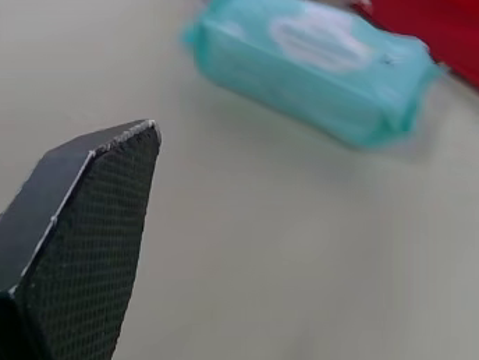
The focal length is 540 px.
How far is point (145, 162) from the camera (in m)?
0.095
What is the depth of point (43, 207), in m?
0.065
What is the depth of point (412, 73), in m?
0.206
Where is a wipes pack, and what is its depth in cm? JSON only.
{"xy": [308, 59], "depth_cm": 20.2}
